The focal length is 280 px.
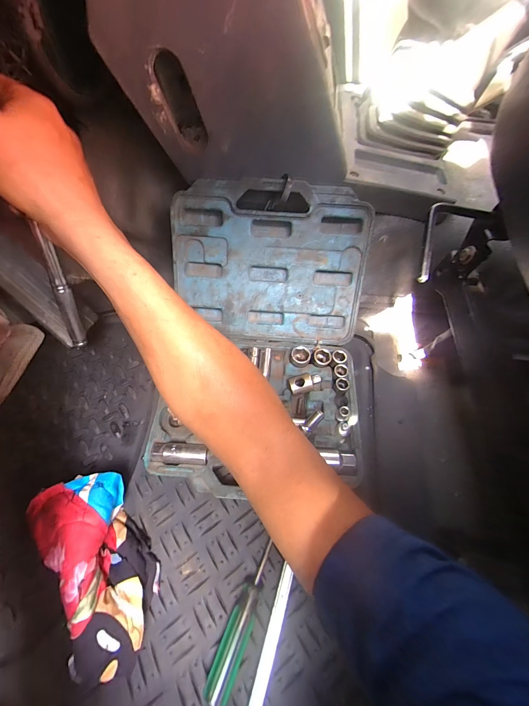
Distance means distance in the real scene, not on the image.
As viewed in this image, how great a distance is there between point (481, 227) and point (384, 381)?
20.0cm

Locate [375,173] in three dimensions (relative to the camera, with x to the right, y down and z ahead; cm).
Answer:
(14.0, -22.7, 35.1)

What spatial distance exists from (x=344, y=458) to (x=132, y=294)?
0.269 m

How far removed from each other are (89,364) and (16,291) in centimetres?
13.2

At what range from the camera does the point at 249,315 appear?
39.8 cm

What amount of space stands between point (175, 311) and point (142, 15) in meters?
0.245

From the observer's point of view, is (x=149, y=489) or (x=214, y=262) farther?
(x=214, y=262)

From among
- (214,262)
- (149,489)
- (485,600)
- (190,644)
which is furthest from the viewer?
(214,262)

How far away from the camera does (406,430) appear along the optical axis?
317mm

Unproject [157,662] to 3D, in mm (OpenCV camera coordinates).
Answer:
(-97, 282, 253)

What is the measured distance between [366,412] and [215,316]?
9.63 inches

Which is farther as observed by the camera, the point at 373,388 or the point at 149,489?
the point at 373,388

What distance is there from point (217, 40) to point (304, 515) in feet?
1.292

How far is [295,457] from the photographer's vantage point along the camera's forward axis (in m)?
0.234

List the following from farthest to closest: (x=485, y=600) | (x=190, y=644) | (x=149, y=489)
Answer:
1. (x=149, y=489)
2. (x=190, y=644)
3. (x=485, y=600)

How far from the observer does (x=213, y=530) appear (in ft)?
0.989

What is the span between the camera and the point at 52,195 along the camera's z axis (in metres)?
0.191

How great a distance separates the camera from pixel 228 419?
0.237m

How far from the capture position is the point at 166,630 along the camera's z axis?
0.264m

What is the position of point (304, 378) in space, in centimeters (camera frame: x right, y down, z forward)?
(5.1, 3.2, 35.1)

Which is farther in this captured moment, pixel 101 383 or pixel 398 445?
pixel 101 383

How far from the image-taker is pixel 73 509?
0.877ft

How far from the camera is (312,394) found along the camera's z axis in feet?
1.158
